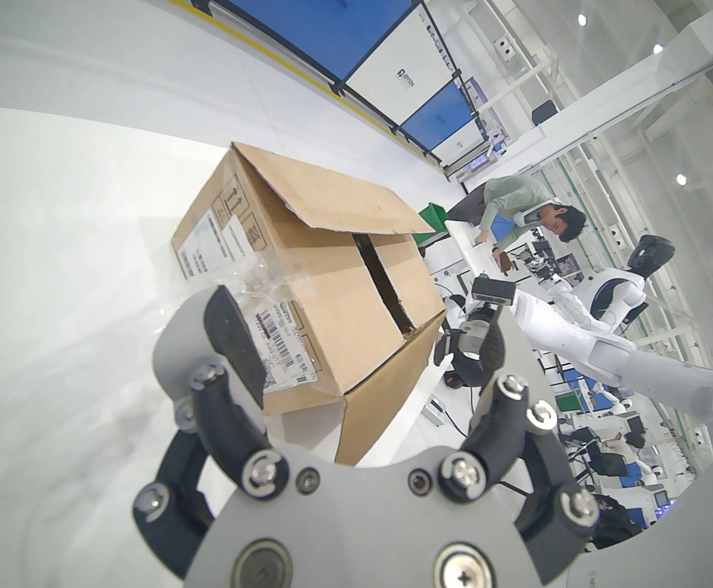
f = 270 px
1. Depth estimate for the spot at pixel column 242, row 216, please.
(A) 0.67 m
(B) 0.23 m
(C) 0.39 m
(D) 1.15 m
(B) 0.23 m
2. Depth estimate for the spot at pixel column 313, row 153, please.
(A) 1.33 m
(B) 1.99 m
(B) 1.99 m
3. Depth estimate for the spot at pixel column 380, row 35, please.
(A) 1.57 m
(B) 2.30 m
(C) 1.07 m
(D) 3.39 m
(B) 2.30 m
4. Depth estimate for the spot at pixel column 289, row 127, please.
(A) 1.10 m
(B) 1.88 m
(B) 1.88 m
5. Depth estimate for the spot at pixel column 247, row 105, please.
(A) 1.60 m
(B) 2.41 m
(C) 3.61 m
(A) 1.60 m
